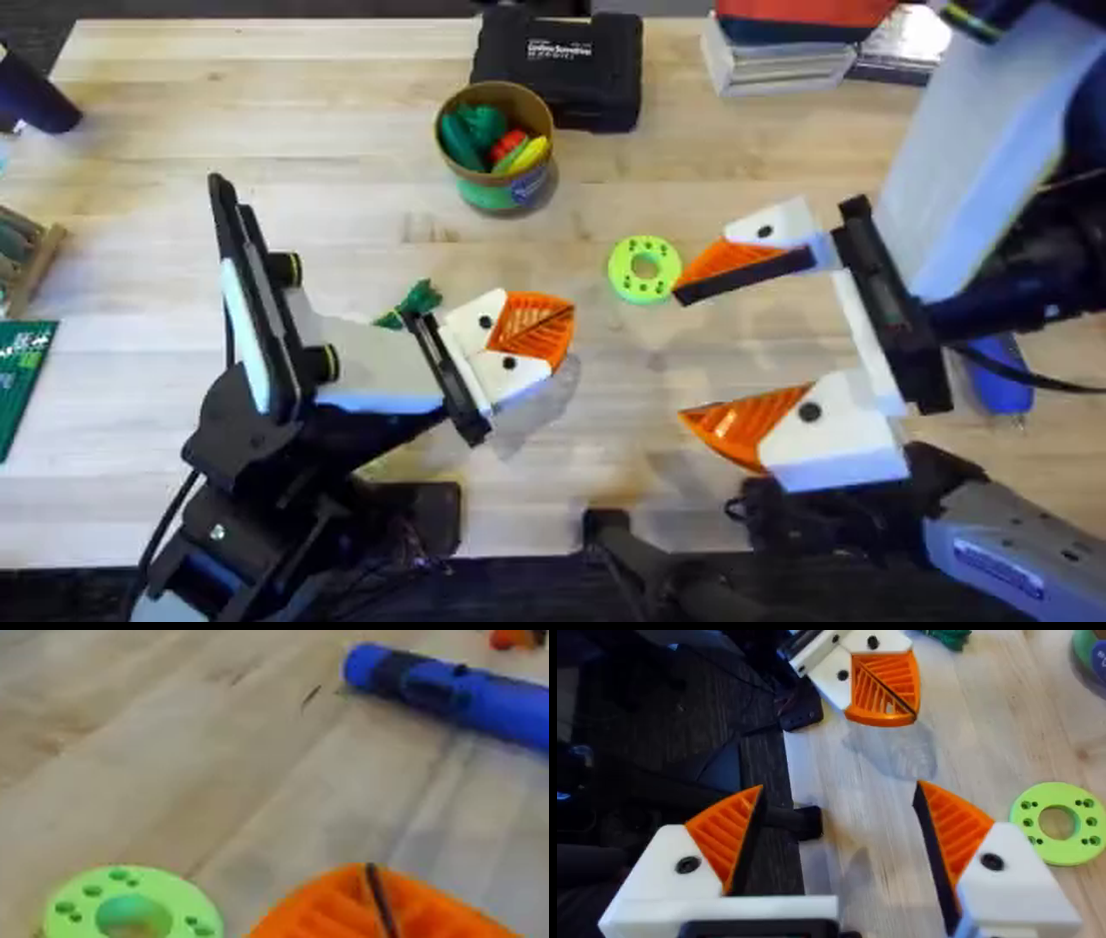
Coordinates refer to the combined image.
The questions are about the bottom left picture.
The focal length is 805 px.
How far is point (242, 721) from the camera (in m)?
0.61
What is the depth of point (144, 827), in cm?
48.9
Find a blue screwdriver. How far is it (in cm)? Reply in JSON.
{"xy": [479, 695], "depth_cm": 61.4}
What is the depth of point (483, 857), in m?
0.50
